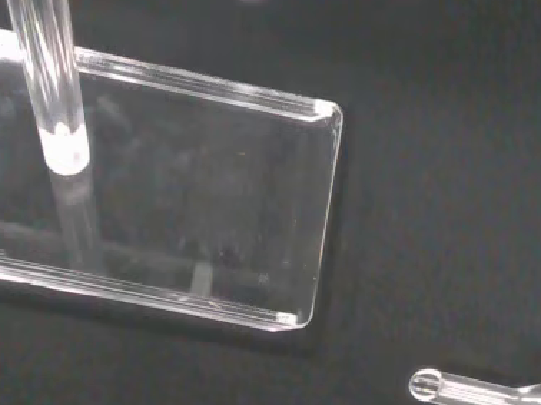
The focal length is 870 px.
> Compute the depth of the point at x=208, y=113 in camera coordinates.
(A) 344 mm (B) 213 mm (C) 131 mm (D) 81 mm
A
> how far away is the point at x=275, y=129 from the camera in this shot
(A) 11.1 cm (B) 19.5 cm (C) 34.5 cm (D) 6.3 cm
C
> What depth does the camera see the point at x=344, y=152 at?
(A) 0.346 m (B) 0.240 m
A
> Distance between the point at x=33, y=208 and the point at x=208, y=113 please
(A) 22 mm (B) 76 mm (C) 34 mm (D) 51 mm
B
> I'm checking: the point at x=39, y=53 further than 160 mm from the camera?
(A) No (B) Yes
B
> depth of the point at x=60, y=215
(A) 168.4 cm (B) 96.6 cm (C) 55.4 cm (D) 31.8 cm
D
